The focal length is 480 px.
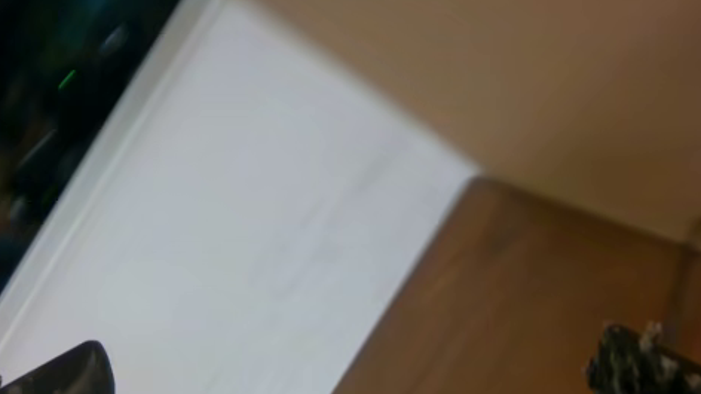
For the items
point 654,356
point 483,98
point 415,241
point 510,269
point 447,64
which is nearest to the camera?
point 654,356

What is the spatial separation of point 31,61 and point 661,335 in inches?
83.87

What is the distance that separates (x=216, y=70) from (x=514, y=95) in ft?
0.93

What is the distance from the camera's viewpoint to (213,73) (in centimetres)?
46.2

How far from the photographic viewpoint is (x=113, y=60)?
74.91 inches

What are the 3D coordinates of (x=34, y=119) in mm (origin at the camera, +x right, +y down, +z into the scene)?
(-1221, -299, 1828)

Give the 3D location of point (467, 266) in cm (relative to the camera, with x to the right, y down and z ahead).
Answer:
(13.1, 7.9, 54.5)

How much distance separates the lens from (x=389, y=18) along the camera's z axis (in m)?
0.32

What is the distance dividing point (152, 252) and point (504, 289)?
35.8cm

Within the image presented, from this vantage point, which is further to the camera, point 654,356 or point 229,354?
point 229,354

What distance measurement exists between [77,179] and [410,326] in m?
0.39

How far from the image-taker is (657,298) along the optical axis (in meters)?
0.38

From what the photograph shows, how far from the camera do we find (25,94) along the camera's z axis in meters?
1.81

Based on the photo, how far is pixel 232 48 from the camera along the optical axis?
0.46 meters

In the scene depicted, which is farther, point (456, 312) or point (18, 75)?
point (18, 75)

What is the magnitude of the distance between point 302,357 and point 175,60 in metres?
0.36

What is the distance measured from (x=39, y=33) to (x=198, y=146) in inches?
69.53

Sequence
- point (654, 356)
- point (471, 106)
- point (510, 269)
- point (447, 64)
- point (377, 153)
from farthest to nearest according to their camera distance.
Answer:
1. point (377, 153)
2. point (510, 269)
3. point (471, 106)
4. point (447, 64)
5. point (654, 356)

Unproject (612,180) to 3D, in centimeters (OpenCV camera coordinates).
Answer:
(19.3, -1.2, 35.8)

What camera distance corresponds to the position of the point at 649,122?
0.25 m

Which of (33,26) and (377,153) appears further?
(33,26)

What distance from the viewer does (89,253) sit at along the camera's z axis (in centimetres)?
45.8

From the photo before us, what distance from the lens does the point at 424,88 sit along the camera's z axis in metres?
0.41
